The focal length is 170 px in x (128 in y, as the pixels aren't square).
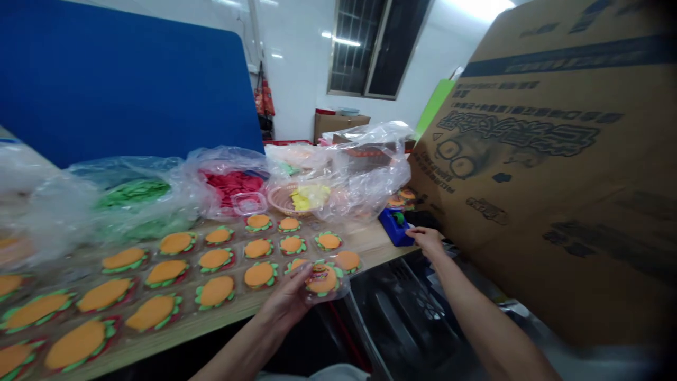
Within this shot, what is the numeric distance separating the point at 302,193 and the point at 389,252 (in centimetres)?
45.6

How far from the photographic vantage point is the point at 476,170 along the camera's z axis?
2.217ft

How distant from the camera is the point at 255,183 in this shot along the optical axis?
90.4 cm

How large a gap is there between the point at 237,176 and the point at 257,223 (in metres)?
0.519

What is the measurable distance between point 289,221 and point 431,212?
67.9cm

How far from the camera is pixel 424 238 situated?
1.615 ft

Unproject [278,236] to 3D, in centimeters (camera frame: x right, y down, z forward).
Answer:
(-17.3, 20.2, 54.7)

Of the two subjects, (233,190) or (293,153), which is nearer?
(233,190)

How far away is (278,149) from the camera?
1.291 meters

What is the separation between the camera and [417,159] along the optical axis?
961 millimetres

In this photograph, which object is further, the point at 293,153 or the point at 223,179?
the point at 293,153

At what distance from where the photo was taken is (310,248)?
518mm

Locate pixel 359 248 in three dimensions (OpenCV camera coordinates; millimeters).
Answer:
(98, 260, 558)

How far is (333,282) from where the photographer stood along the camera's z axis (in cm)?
30.2

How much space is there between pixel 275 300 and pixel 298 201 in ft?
1.769

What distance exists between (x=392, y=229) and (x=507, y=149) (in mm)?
559

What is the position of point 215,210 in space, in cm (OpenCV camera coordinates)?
(-42.4, 9.9, 61.0)

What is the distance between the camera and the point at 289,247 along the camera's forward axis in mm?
509

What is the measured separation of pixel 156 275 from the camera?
1.368 feet

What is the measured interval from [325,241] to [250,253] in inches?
8.99
